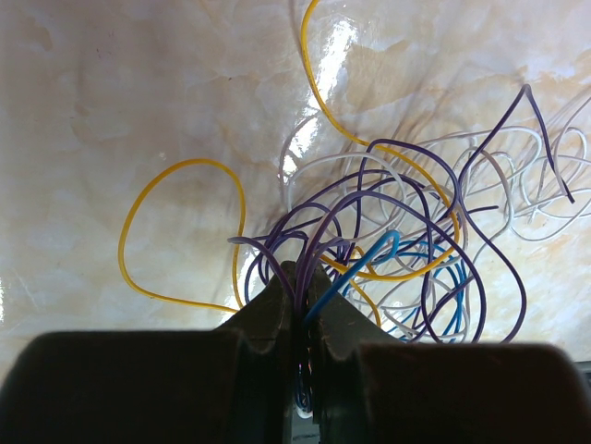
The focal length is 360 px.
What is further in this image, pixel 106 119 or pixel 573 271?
pixel 573 271

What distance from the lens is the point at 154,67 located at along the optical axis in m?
0.127

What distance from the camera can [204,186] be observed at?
0.162m

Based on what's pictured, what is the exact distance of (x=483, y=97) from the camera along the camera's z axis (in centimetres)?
17.8

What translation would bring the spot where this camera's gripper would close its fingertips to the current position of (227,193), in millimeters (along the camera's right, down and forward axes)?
(-35, -32, 18)

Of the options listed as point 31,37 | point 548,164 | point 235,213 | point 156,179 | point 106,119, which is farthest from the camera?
point 548,164

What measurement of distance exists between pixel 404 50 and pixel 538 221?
18.3 cm

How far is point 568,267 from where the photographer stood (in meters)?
0.316

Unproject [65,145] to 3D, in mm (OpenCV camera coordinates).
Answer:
(-88, -29, 134)

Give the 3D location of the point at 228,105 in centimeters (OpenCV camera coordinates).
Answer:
(-2.9, -4.6, 14.3)

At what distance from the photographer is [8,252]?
0.500 ft

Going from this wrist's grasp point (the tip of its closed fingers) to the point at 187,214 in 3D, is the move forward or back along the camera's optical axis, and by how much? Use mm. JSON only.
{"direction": "forward", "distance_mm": 19}

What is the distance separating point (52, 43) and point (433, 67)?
0.481ft

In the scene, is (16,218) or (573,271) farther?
(573,271)

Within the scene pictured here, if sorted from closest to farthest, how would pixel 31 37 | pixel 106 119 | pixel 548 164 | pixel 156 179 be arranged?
pixel 31 37 < pixel 106 119 < pixel 156 179 < pixel 548 164

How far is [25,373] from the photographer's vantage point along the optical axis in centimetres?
3.2

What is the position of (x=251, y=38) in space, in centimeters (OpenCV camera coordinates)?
(-1.8, -6.7, 13.1)

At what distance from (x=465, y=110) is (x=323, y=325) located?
14.8 cm

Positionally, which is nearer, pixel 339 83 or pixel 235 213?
pixel 339 83

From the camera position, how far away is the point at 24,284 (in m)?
0.164

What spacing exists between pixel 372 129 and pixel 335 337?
0.121m

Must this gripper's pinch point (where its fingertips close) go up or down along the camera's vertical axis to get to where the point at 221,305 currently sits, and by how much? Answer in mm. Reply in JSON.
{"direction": "down", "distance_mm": 30}

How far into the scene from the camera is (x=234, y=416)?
0.038m

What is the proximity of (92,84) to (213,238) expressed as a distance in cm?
8.4

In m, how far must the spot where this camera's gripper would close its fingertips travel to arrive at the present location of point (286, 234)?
0.044

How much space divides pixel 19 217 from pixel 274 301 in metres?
0.119

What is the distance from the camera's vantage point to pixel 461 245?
24.1 centimetres
